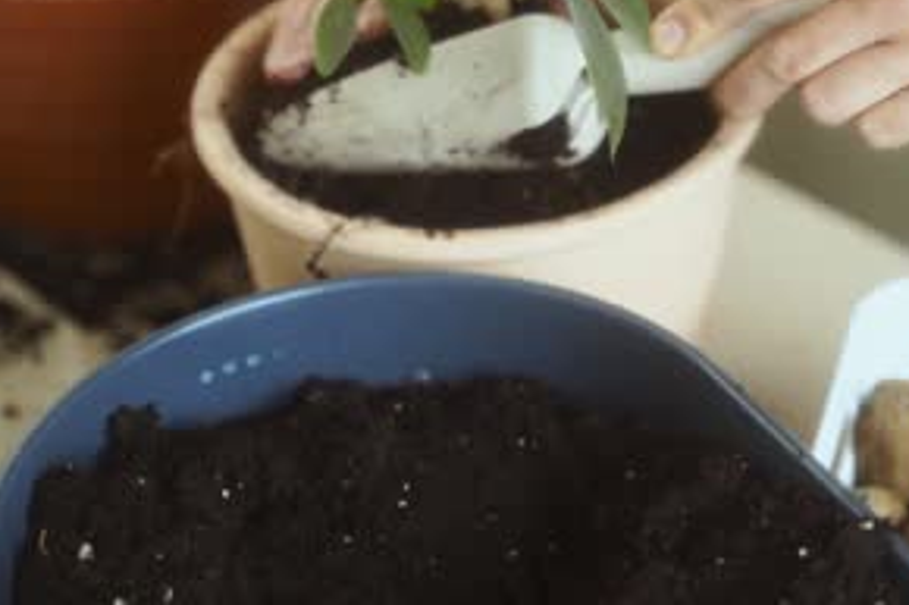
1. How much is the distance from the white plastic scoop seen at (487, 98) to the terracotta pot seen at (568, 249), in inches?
About 2.4 inches.
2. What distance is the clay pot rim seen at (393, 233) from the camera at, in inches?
About 30.6 inches.
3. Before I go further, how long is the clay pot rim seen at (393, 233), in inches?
About 6.8 inches.
